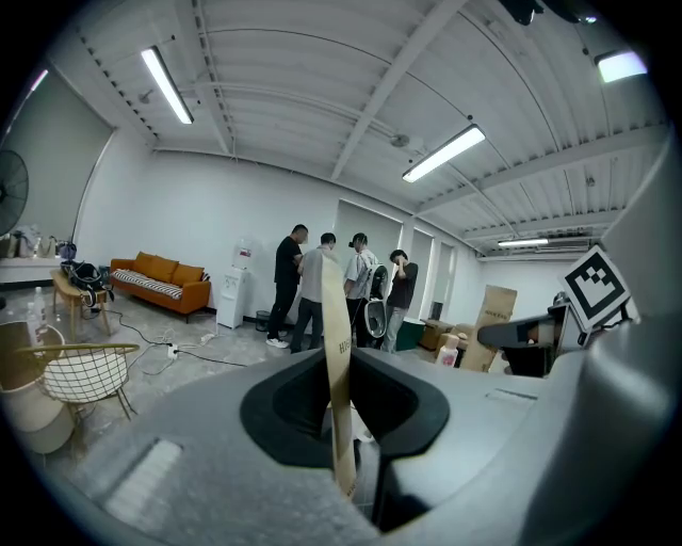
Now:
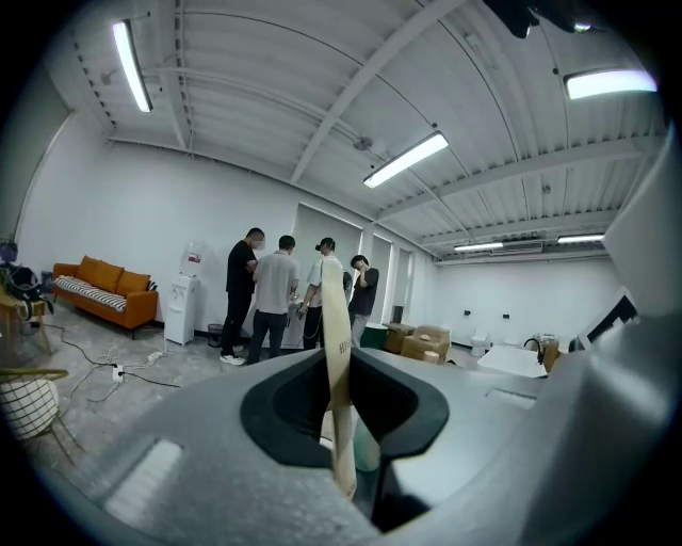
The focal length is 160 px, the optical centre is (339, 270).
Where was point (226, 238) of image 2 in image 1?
[273, 234]
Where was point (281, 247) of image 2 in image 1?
[323, 243]
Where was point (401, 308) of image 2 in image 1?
[440, 305]
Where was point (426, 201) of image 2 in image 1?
[467, 194]
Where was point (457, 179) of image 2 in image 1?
[498, 171]
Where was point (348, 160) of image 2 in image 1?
[387, 156]
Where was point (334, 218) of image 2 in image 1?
[374, 212]
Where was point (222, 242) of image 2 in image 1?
[270, 238]
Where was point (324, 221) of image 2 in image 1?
[365, 216]
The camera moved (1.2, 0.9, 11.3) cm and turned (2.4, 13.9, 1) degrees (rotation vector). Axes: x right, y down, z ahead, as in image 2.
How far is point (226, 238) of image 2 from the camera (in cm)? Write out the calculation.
Same point in image 1: (273, 234)
Lens distortion: too large to triangulate
Estimated depth ≈ 212.9 cm
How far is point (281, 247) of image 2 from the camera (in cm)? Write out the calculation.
Same point in image 1: (323, 243)
Lens distortion: small
With the camera's turn undone = (323, 243) rotated by (-2.4, -13.9, -1) degrees = (282, 249)
Parallax in y = 249 - 247 = 2 px, too small to triangulate
Estimated depth ≈ 178.8 cm
